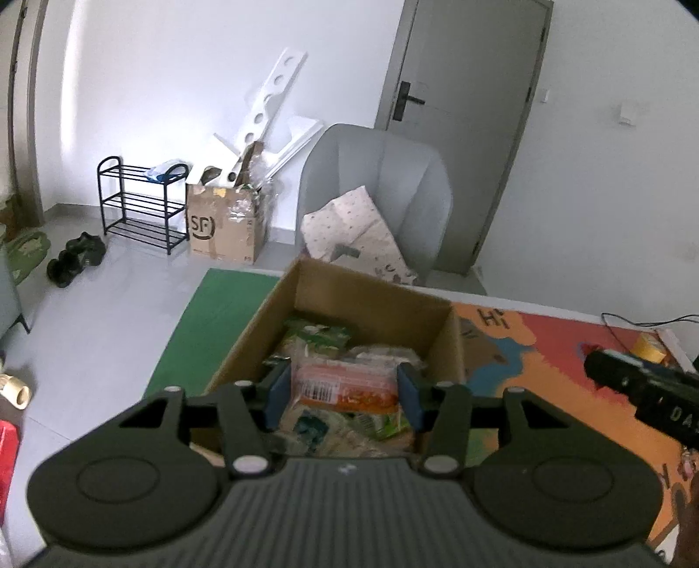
the camera and the orange packet near <345, 387> less than 6 cm apart? -> No.
Could you tell me how far apart the orange packet near <345, 387> and the spot at pixel <385, 106> really are (cm)? Round it. -> About 176 cm.
How much distance separates the camera from the spot at pixel <308, 110> (cm)? Round it. -> Somewhere near 155 cm.
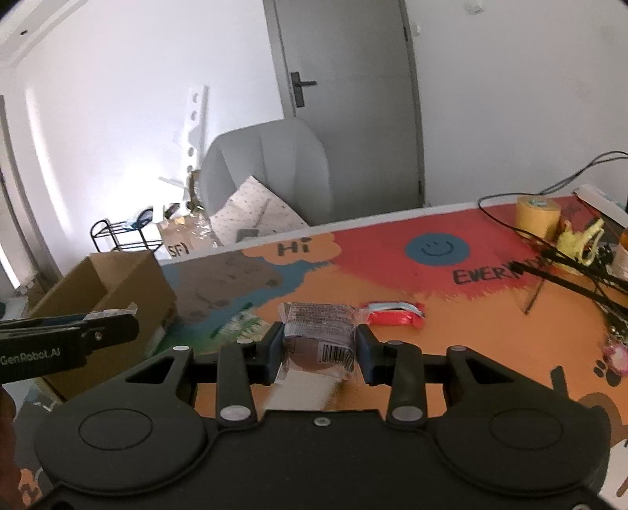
the camera and the red bar near <397, 314> less than 46 cm apart? -> Yes.
Could you tell me how far apart the barcode label near <320, 337> and the cardboard box near <117, 286> really are (cm)? Round it. -> About 25 cm.
How much distance separates the camera from the spot at pixel <305, 472> (cm)? Round it. -> Somewhere near 4 cm.
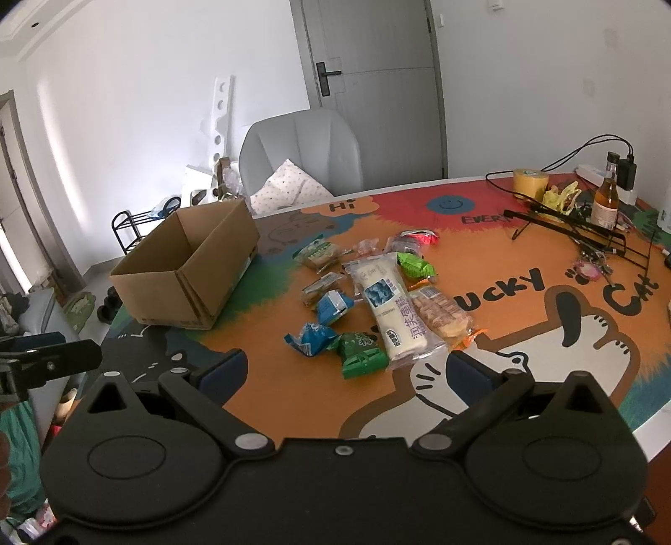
the camera and the spot at pixel <518, 152> less than 59 cm apart? -> No.
Could you tell me how far apart the snacks near <369, 289> and the blue wrapper near <310, 338> really are (cm)? Round it. -> About 8 cm.
How much distance separates the camera from the snacks near <369, 289> (cm)? Round it. -> Somewhere near 34 cm.
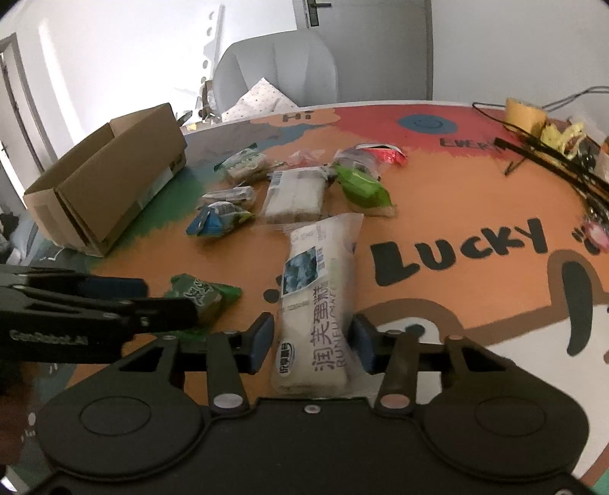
the camera and the spot at pixel <299, 12> less than 300 cm apart? -> Yes.
Could you tell me how far apart the green packet near <200, 295> and the long white cake packet near <316, 301> really are (cm)? Round it. -> About 8 cm.
How much distance separates the camera from the long white cake packet near <316, 301> (cm)? Round it. -> Somewhere near 13 cm.
